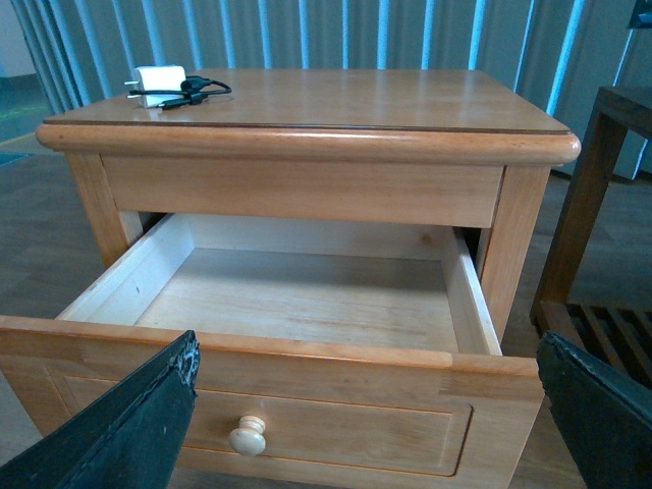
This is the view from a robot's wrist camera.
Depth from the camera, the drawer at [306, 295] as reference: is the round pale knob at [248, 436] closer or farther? closer
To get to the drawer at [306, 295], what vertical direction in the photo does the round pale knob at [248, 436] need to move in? up
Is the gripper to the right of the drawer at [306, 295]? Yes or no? yes
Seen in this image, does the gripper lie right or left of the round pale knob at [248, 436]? right
